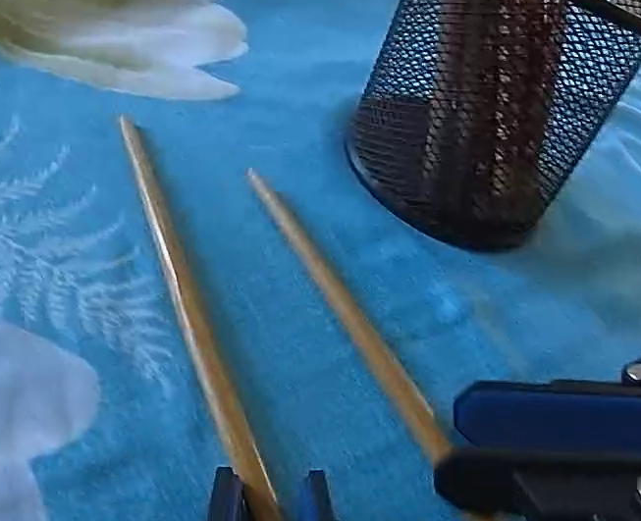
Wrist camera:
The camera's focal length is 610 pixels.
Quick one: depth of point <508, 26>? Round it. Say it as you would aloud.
fifteen centimetres

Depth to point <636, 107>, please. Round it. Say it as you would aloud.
thirty-four centimetres

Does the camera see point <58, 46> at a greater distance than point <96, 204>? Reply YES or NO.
YES

